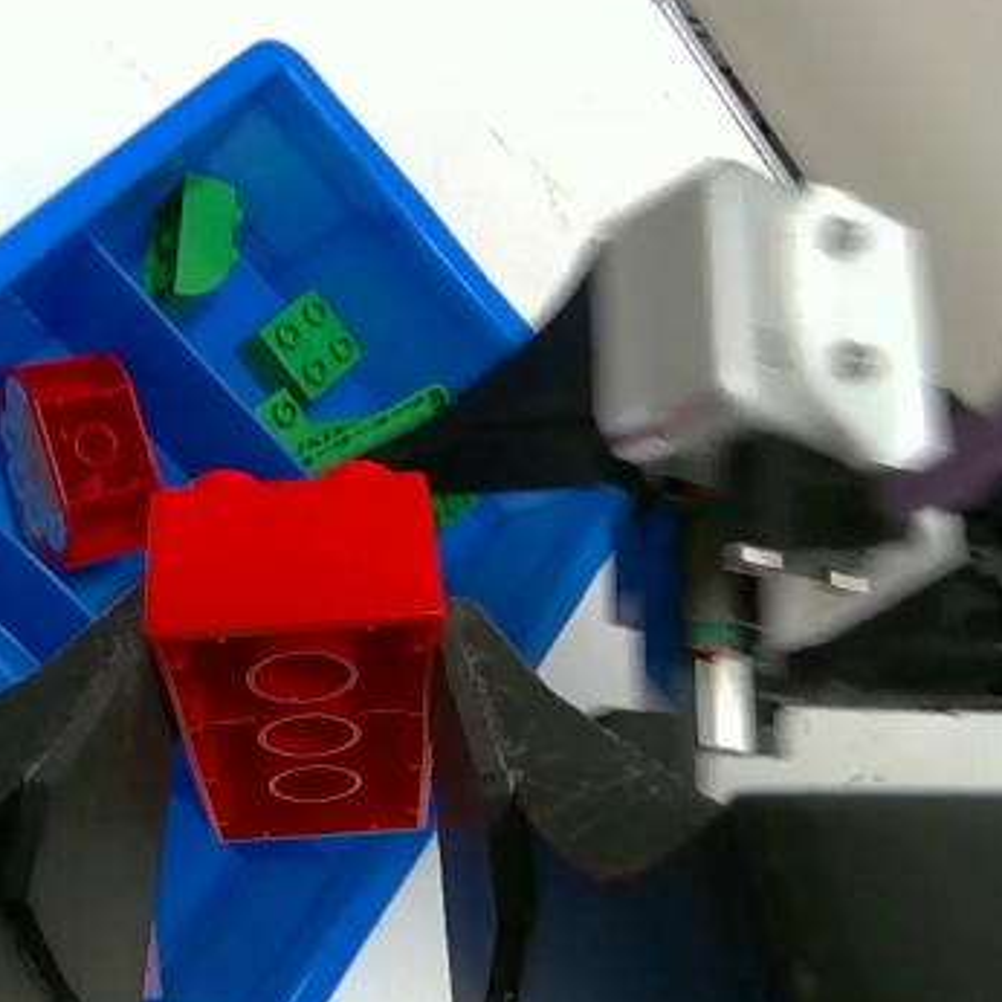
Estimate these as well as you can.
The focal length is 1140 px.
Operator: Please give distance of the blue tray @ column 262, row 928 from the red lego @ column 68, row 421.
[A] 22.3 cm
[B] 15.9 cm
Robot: [B]
